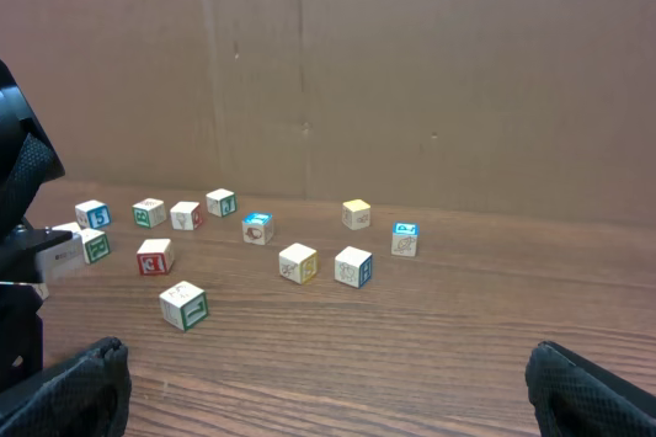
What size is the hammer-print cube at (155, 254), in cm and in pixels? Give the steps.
True size: about 4.0 cm
Edge pixels: (155, 239), (155, 275)
Size in pixels = 275 - 239 = 36 px
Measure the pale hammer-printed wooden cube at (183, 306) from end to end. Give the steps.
True size: about 4.5 cm
Edge pixels: (164, 318), (205, 293)
Size in pixels = sqrt((205 - 164)^2 + (318 - 293)^2) = 48 px
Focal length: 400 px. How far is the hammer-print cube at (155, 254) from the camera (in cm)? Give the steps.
Depth = focal length * true size / size in pixels = 400 * 4.0 / 36 = 44.4 cm
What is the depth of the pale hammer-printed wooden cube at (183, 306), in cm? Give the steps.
Depth = focal length * true size / size in pixels = 400 * 4.5 / 48 = 37.5 cm
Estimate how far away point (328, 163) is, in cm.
62.9
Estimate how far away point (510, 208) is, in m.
0.604
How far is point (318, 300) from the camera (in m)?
0.414
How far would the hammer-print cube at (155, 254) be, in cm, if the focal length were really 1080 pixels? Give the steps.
Depth = focal length * true size / size in pixels = 1080 * 4.0 / 36 = 120.0 cm
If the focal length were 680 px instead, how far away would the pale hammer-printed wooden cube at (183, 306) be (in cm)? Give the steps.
Depth = focal length * true size / size in pixels = 680 * 4.5 / 48 = 63.8 cm
